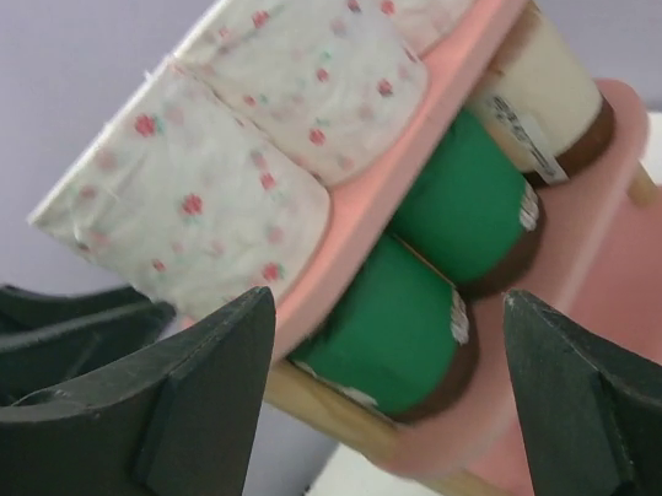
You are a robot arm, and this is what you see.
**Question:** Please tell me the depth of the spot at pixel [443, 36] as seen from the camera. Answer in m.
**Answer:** About 0.341 meters from the camera.

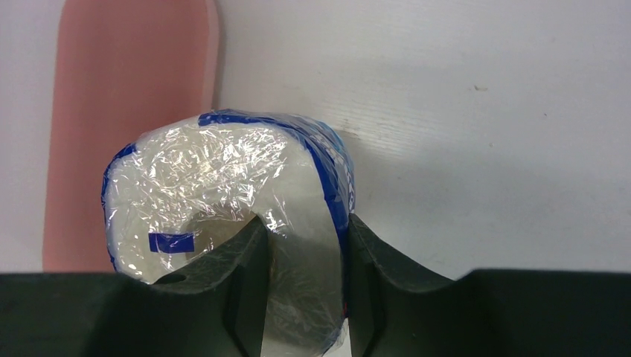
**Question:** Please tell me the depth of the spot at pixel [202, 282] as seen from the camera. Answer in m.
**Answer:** About 0.069 meters from the camera.

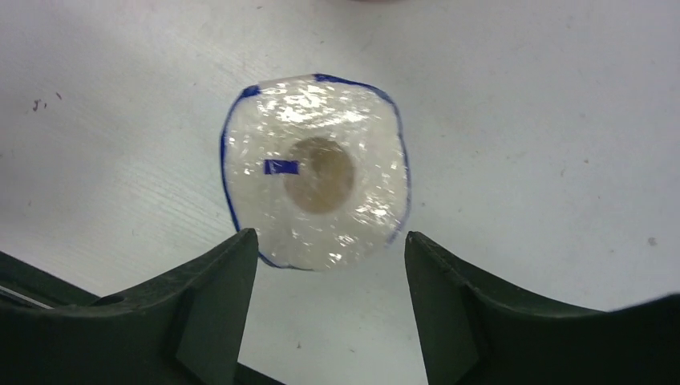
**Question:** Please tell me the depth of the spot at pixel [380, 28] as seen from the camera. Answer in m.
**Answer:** About 0.289 meters from the camera.

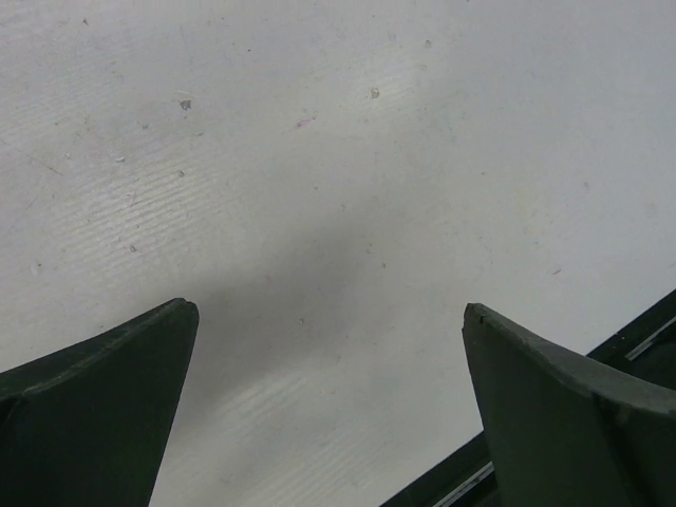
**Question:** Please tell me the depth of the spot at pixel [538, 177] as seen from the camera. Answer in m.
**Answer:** About 0.268 meters from the camera.

